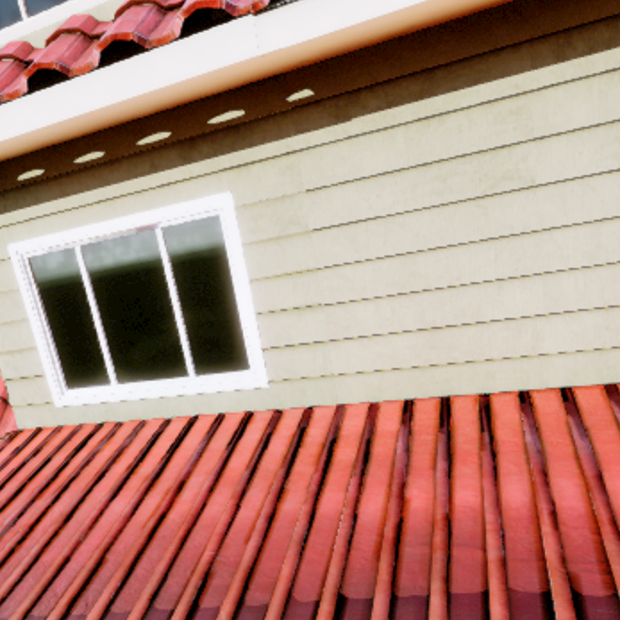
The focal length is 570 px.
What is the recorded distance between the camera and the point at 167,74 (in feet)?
11.5

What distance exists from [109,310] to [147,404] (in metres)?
0.82

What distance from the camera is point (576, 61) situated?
11.3 ft

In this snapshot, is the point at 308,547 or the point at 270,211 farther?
the point at 270,211

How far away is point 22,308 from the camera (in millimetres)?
4631

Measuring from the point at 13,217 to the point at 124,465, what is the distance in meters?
2.19

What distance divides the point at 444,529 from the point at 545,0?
9.20ft

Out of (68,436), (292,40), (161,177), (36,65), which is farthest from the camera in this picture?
(68,436)

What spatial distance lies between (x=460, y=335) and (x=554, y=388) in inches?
26.0

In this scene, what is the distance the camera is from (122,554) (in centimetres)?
300

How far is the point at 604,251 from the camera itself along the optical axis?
355 cm

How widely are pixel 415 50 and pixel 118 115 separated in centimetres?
188

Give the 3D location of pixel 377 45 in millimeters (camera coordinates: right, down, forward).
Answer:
(364, -1493, 3676)

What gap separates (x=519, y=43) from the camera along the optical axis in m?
3.51

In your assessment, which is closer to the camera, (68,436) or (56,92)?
(56,92)

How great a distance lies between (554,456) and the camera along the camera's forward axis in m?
3.11

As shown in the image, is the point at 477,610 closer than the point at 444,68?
Yes

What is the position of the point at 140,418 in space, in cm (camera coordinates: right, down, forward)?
(-142, 91, 454)

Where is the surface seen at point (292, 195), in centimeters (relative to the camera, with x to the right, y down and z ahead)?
(-14, -72, 394)

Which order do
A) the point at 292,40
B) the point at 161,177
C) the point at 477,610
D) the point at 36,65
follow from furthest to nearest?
the point at 161,177, the point at 36,65, the point at 292,40, the point at 477,610

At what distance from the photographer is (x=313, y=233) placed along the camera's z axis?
3.95 m

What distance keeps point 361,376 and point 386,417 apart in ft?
1.20

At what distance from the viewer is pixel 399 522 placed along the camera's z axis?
2.83 metres
